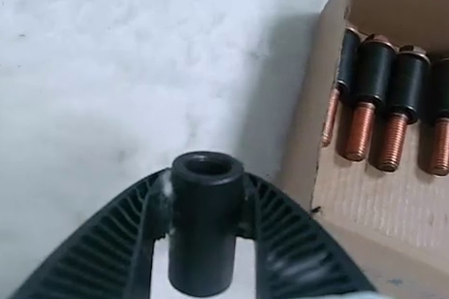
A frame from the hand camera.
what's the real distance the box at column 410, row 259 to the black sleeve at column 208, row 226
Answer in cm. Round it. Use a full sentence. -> The black sleeve at column 208, row 226 lies at a distance from the box at column 410, row 259 of about 8 centimeters.
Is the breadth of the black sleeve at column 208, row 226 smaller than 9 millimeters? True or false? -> False
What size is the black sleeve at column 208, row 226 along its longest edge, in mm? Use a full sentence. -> The span of the black sleeve at column 208, row 226 along its longest direction is 43 millimeters.
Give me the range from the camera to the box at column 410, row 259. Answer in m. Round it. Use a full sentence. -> Along the camera's viewing axis, the box at column 410, row 259 is 0.16 meters out.
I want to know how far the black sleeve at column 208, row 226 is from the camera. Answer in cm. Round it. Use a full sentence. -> Measured from the camera, the black sleeve at column 208, row 226 is 12 centimeters away.
